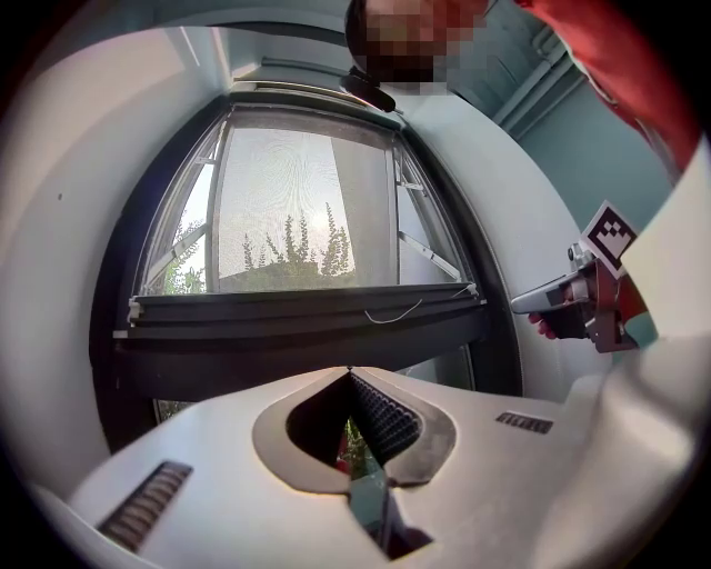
(1) Determine the additional camera distance of the screen at pixel (300, 211) over the dark bar at pixel (300, 310). Round it.
Solution: ~33 centimetres.
(2) Determine the additional camera distance of point (391, 233) over point (296, 185). Round it.
Solution: ~15 centimetres.
(3) Determine the additional camera distance of point (258, 180) over point (342, 305). Round it.
Solution: ~24 centimetres.
(4) Determine the additional camera distance of point (228, 207) over point (480, 196). Round it.
Solution: ~6 centimetres.
(5) Range to point (451, 369)? Round it.
Solution: ~42 centimetres.
(6) For the log: distance between the dark bar at pixel (300, 310) and the screen at pixel (300, 211)? Round it.
Solution: ~45 centimetres.
